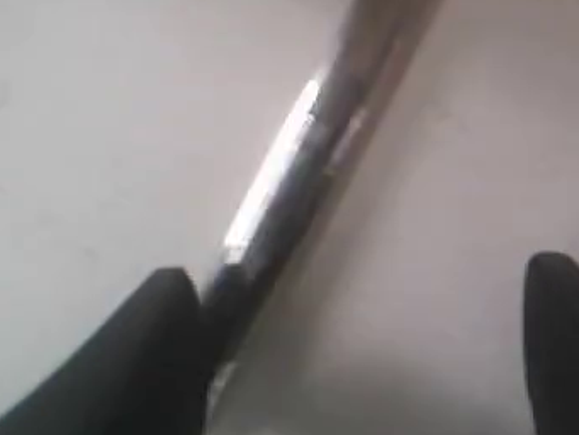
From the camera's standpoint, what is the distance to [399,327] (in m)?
0.14

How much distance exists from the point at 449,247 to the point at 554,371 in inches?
1.61

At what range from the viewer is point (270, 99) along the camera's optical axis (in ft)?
0.49

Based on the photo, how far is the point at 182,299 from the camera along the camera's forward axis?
0.11 meters

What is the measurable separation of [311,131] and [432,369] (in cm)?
4.5

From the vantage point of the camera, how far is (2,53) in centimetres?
15.5

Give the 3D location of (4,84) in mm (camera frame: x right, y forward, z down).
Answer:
(-51, 154, -24)

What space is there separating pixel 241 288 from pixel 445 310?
0.04 metres

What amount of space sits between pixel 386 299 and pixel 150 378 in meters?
0.06

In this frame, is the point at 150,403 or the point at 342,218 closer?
the point at 150,403

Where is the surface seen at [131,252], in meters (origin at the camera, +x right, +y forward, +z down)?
(-0.027, 0.149, 0.006)

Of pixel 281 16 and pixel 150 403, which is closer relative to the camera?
pixel 150 403

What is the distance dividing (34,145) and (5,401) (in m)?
0.04

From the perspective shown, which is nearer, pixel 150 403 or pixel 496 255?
pixel 150 403

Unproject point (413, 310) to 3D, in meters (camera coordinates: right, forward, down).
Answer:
(0.021, 0.144, 0.016)

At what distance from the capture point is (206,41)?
15.1cm

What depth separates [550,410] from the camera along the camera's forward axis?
109 millimetres

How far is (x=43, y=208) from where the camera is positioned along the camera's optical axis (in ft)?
0.50

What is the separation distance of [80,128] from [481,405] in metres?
0.08

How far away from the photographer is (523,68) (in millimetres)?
145

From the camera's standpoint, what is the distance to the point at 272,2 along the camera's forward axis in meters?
0.15
